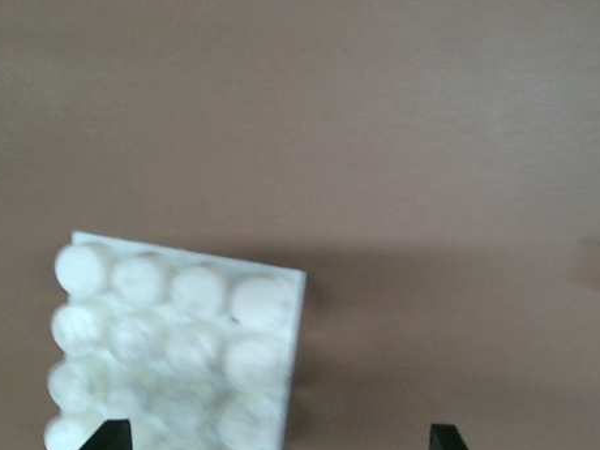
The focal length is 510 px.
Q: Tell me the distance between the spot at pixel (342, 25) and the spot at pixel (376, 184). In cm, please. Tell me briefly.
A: I get 7.8 centimetres.
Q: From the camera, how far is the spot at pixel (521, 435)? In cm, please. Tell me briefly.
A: Depth: 24.0 centimetres.
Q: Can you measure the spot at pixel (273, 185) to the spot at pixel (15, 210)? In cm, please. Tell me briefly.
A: The distance is about 15.2 centimetres.
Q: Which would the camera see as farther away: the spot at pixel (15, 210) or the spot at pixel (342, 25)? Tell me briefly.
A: Probably the spot at pixel (15, 210).
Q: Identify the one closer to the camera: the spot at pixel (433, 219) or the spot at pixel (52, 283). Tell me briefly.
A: It's the spot at pixel (433, 219).
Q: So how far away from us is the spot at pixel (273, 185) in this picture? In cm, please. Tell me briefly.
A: Close to 25.8 centimetres.
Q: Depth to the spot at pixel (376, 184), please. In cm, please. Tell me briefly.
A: About 24.7 centimetres from the camera.
